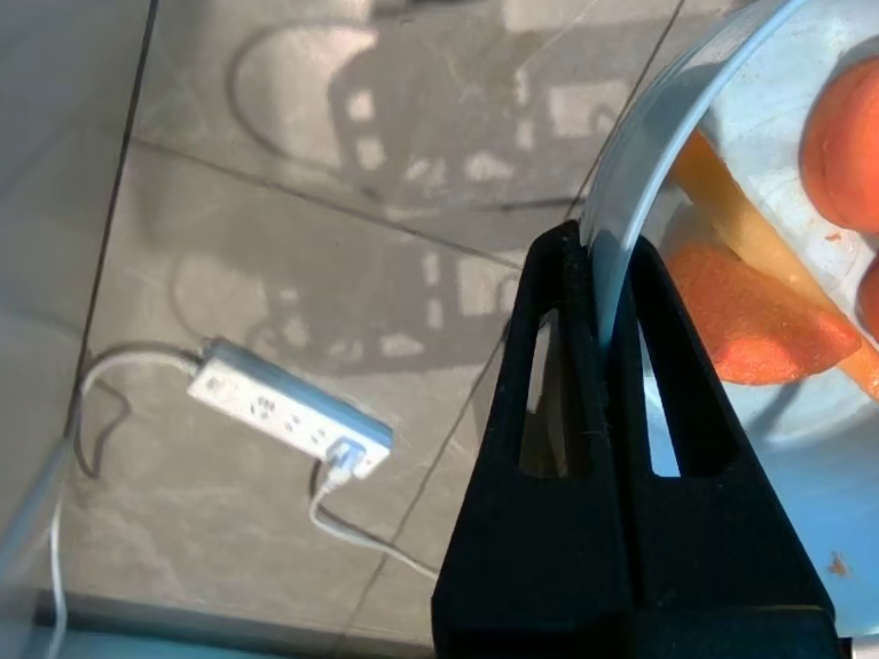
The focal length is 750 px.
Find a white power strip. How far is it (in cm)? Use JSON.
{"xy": [243, 386], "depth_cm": 70.5}
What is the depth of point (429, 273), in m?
0.696
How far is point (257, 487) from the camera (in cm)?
81.8
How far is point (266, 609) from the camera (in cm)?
93.5
